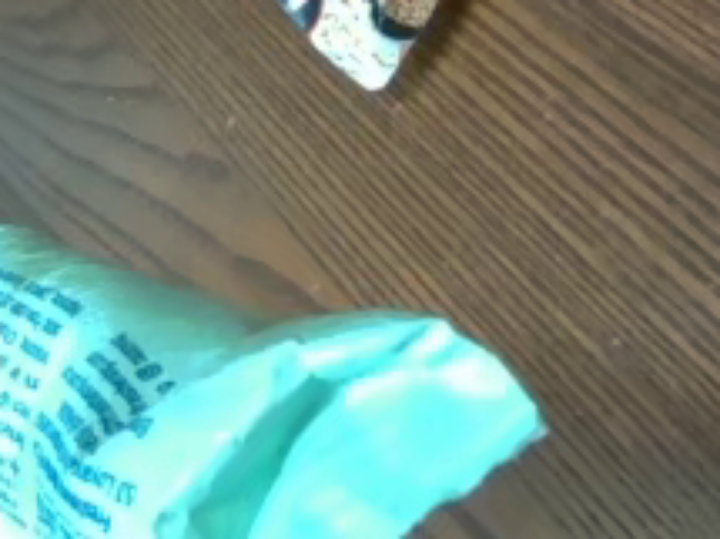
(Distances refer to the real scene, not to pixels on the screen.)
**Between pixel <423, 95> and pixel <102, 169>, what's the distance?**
around 13.6 centimetres

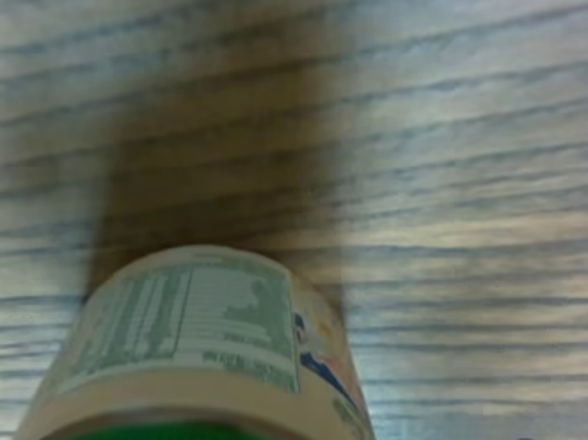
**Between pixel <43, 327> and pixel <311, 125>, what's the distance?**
around 8.1 centimetres

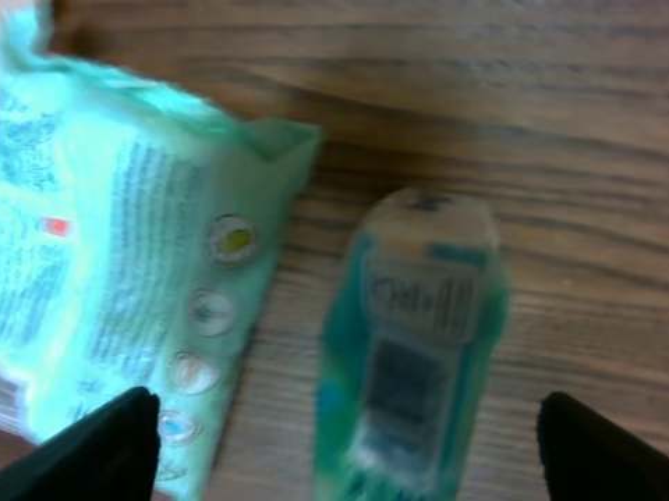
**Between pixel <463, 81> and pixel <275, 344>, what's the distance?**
around 9.0 centimetres

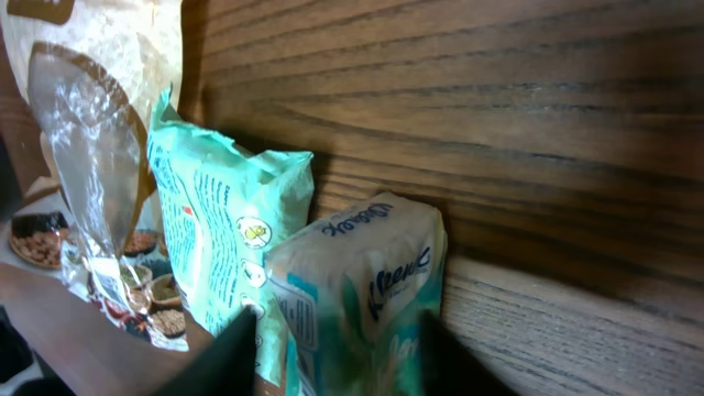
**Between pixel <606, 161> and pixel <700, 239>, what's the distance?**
around 2.5 centimetres

